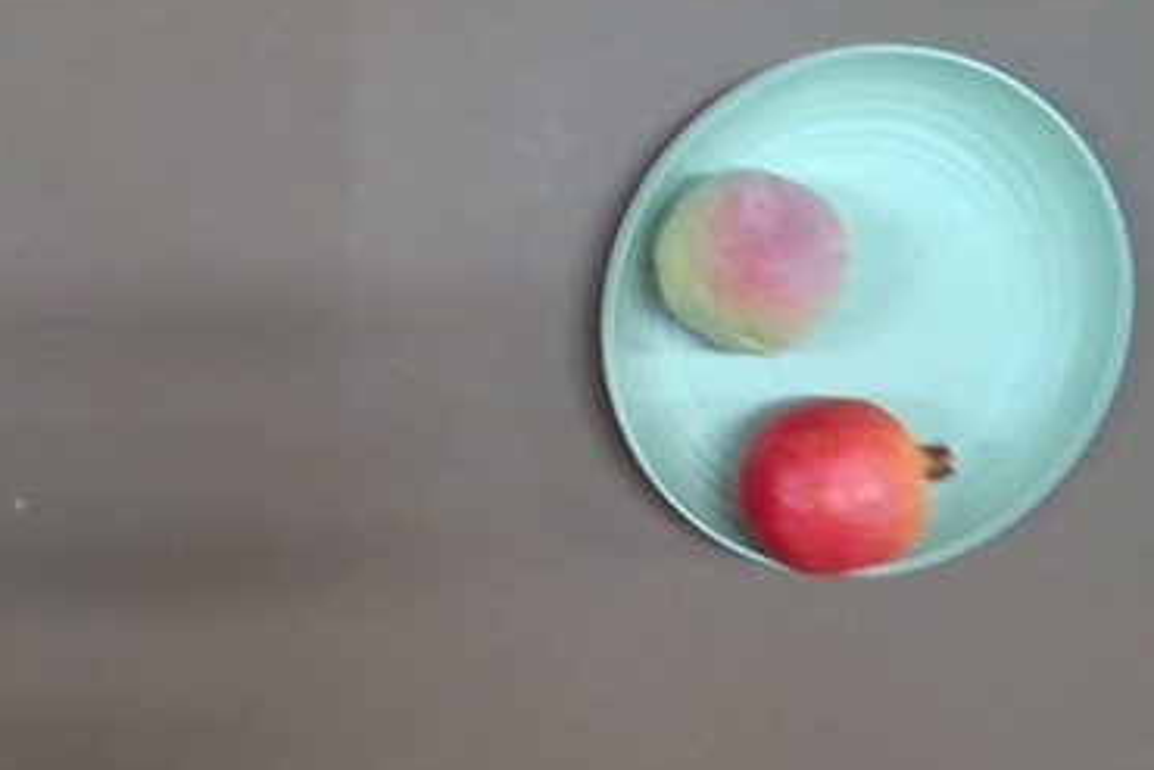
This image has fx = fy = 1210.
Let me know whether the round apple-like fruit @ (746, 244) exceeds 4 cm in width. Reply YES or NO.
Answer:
YES
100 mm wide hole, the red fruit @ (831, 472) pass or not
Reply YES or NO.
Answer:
YES
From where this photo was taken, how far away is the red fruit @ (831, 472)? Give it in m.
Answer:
0.488 m
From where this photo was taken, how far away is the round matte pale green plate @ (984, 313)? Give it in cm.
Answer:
52.8 cm
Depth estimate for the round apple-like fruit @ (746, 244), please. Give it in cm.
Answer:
46.5 cm
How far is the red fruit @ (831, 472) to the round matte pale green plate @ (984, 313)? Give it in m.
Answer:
0.115 m
